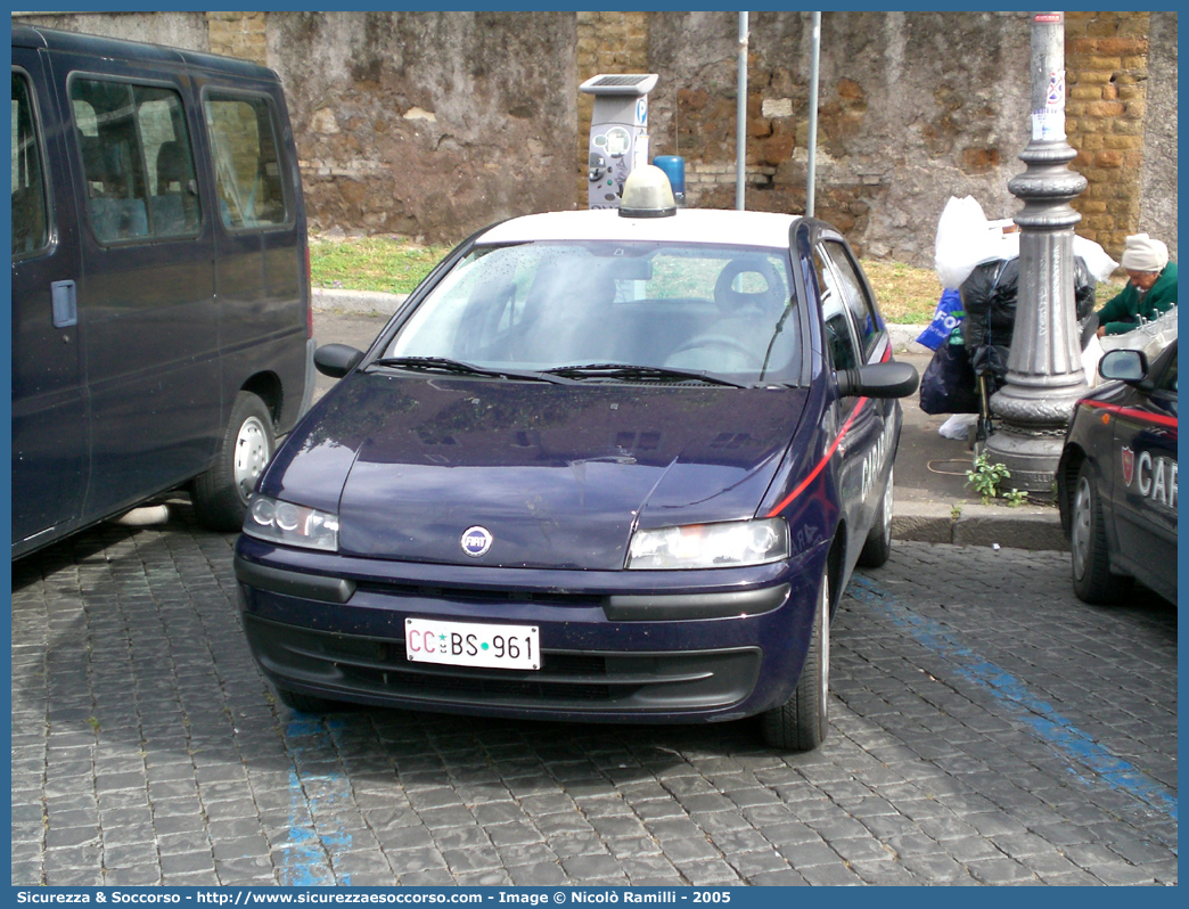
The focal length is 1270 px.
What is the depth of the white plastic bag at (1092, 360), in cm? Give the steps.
Edge pixels: (1096, 336), (1087, 384)
Actual span ≈ 29.2 cm
Span in pixels = sqrt((1096 - 1087)^2 + (384 - 336)^2) = 49 px
Depth = focal length * actual span / span in pixels = 1270 * 29.2 / 49 = 756.8 cm
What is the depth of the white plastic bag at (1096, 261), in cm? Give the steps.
Edge pixels: (1073, 236), (1110, 274)
Actual span ≈ 32.3 cm
Span in pixels = sqrt((1110 - 1073)^2 + (274 - 236)^2) = 53 px
Depth = focal length * actual span / span in pixels = 1270 * 32.3 / 53 = 774.0 cm
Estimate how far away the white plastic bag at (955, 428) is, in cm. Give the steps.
Edge pixels: (940, 425), (976, 425)
Actual span ≈ 23.0 cm
Span in pixels = 976 - 940 = 36 px
Depth = focal length * actual span / span in pixels = 1270 * 23.0 / 36 = 811.4 cm
